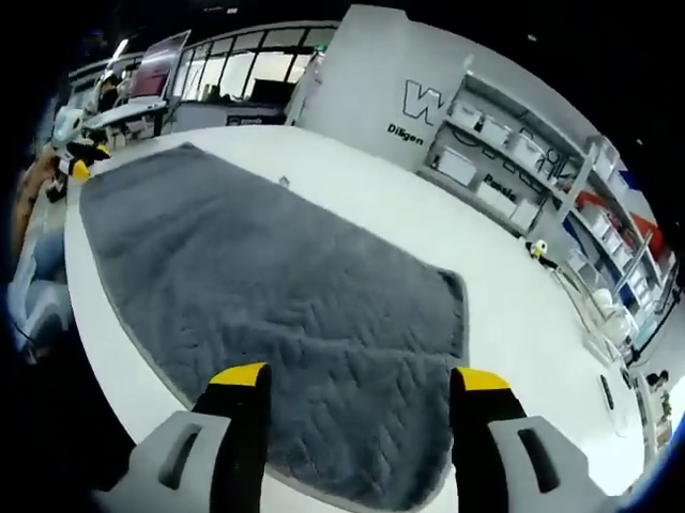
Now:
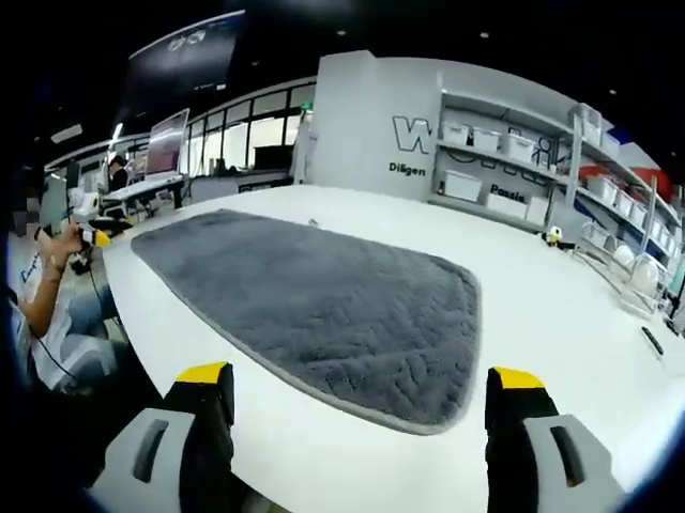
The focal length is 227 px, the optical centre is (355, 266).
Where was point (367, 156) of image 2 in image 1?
[368, 111]
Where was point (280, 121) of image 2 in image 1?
[289, 57]
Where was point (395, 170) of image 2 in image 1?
[393, 132]
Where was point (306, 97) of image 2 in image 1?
[323, 40]
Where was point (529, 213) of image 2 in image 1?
[516, 213]
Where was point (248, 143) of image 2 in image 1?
[250, 74]
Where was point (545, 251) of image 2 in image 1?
[525, 264]
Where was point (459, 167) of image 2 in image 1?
[459, 147]
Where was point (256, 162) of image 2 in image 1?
[252, 94]
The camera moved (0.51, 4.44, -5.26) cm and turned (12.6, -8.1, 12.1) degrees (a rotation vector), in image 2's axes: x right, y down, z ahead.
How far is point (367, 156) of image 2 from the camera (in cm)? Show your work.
In image 1: (368, 111)
Lens distortion: too large to triangulate
Depth ~ 266.5 cm
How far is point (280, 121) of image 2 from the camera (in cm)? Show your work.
In image 1: (289, 57)
Lens distortion: too large to triangulate
Depth ~ 348.3 cm
